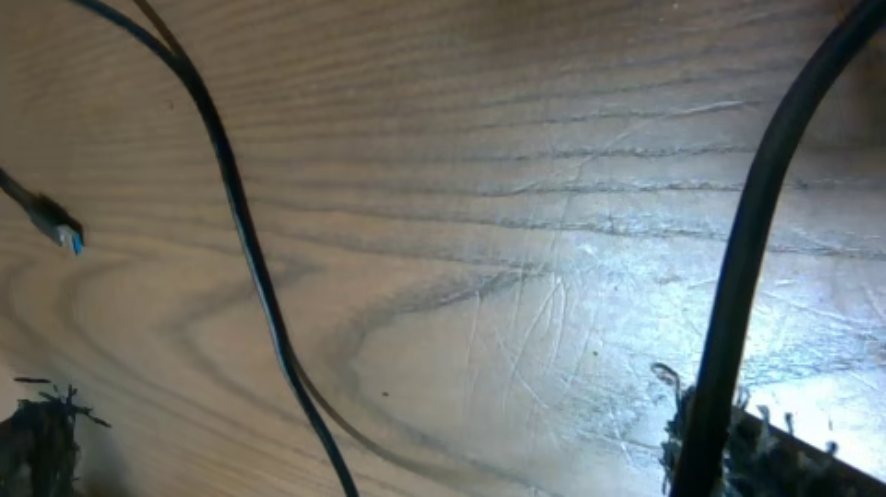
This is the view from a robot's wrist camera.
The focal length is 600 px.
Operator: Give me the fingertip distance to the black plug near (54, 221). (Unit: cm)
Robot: 27.6cm
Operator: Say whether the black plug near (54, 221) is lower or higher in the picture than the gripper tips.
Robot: higher
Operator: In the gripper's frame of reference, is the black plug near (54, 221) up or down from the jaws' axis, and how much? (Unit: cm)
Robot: 5.3cm down
